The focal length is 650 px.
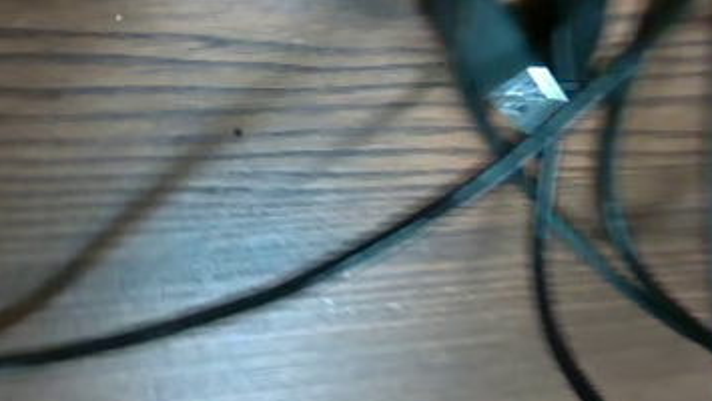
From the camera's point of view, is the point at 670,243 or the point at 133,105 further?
the point at 670,243

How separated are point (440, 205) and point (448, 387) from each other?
71mm

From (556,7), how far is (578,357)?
12.1cm

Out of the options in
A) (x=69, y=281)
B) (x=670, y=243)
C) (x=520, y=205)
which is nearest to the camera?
(x=69, y=281)

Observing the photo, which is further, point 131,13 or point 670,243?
point 670,243

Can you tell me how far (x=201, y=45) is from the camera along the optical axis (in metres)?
0.14

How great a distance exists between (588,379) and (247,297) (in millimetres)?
129

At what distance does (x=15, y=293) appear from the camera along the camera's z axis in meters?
0.16

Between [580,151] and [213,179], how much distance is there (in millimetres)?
99

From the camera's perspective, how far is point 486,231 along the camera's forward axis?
0.19 metres

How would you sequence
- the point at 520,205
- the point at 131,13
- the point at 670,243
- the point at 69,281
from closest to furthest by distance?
the point at 131,13 < the point at 69,281 < the point at 520,205 < the point at 670,243

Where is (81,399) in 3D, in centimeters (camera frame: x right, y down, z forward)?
(-7.9, 5.7, 17.9)

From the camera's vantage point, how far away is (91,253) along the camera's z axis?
15.9cm

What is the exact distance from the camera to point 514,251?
0.633 ft

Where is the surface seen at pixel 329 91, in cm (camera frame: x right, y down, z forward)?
(-0.6, -2.5, 15.6)

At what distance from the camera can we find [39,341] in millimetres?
167

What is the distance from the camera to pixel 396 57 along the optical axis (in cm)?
15.6

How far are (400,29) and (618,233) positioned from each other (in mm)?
97

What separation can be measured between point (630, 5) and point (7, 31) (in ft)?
0.47

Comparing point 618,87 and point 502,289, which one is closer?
point 618,87

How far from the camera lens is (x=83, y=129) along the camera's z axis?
14.4 centimetres

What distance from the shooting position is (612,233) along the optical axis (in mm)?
199

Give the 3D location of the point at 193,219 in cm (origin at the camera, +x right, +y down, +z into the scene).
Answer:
(-4.1, 0.5, 16.2)
